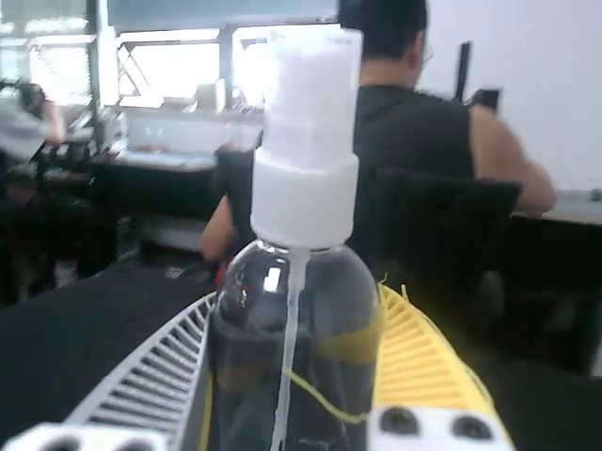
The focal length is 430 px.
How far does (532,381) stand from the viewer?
1.258 feet

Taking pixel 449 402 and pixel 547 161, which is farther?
pixel 547 161

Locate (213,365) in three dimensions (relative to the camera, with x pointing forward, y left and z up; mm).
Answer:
(103, 18, -35)

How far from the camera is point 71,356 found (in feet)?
1.252

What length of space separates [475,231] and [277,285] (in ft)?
1.703

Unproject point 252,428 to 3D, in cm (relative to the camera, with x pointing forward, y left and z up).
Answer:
(9.8, 0.9, -4.8)

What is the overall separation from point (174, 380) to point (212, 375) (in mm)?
15

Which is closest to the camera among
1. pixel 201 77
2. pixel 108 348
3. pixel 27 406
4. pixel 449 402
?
pixel 449 402

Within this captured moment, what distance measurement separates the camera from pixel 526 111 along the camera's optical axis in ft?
5.220

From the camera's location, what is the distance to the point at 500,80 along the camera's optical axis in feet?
5.325

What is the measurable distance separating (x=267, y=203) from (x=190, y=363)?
39 millimetres

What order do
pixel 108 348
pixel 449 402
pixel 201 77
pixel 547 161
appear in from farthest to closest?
pixel 201 77 > pixel 547 161 > pixel 108 348 > pixel 449 402

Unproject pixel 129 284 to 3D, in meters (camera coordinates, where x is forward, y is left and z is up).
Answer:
(0.536, 0.201, -0.080)

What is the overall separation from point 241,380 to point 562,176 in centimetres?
176.0

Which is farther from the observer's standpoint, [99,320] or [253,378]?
[99,320]

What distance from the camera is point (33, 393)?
32.8 centimetres

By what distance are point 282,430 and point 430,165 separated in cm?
58.6

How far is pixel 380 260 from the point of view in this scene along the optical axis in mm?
561

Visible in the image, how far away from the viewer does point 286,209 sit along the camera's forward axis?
0.089m

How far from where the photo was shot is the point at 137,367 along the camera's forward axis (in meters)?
0.090

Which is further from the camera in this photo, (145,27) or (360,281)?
(145,27)

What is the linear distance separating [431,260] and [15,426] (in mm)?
468

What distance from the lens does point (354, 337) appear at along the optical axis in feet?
0.313
